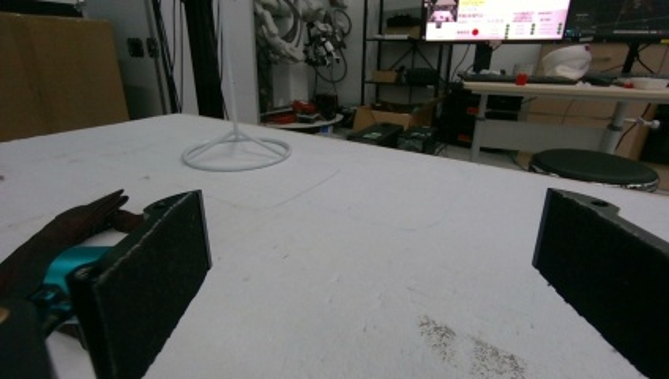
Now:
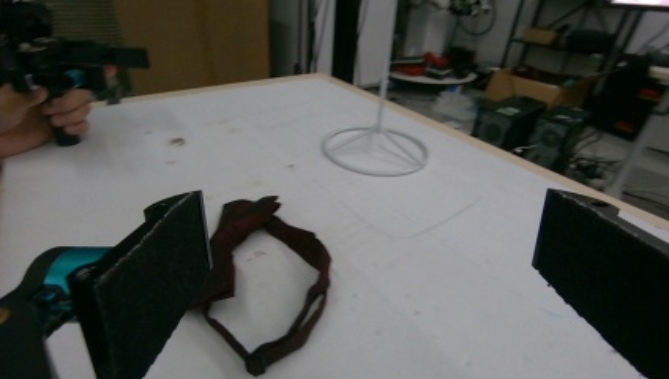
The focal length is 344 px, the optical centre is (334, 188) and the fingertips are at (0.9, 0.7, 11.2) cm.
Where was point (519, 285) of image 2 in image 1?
[379, 218]
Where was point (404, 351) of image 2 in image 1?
[274, 286]
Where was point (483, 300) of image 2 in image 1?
[348, 234]
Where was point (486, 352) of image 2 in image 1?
[354, 268]
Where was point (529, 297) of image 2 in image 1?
[388, 224]
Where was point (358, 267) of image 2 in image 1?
[223, 236]
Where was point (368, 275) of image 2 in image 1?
[233, 240]
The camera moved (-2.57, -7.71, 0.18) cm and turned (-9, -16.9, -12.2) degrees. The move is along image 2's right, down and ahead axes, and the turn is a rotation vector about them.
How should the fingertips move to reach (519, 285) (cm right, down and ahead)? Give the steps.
Same point in image 1: (379, 218)
Lens distortion: small
Without the rotation = (379, 218) rotated by (9, 16.9, 12.2) degrees = (486, 185)
Shift in y = 185 - 285 = -100 px
Pixels from centre = 185 - 188 = -3 px
Depth = (focal length * move down - pixels from centre * move ahead) / shift = (344 * (-7.71) - (-3) * 0.18) / (-100) = (-2652.24 - (-0.54)) / (-100) = -2651.7 / (-100) = 26.5 cm
Right of the camera ≈ 14.4 cm
Down from the camera ≈ 7.5 cm
Offset = (right, down, depth) - fingertips = (14.4, 7.5, 26.5) - (0.9, 0.7, 11.2) = (13.5, 6.8, 15.3) cm
Between the fingers? no
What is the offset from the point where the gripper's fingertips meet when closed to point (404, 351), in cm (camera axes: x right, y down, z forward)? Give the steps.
Same point in image 1: (274, 286)
Lens distortion: small
Without the rotation = (274, 286) rotated by (9, 16.9, 12.2) degrees = (363, 225)
Shift in y = 225 - 351 = -126 px
Pixels from centre = 225 - 188 = 37 px
Depth = (focal length * move down - pixels from centre * move ahead) / shift = (344 * (-7.71) - 37 * 0.18) / (-126) = (-2652.24 - 6.66) / (-126) = -2658.9 / (-126) = 21.1 cm
Right of the camera = (x - centre x) * depth / focal length = (404 - 334) * 21.1 / 344 = 4.3 cm
Down from the camera = (y - centre y) * depth / focal length = (351 - 188) * 21.1 / 344 = 10.0 cm
Offset = (right, down, depth) - fingertips = (4.3, 10.0, 21.1) - (0.9, 0.7, 11.2) = (3.4, 9.3, 9.9) cm
Between the fingers? no
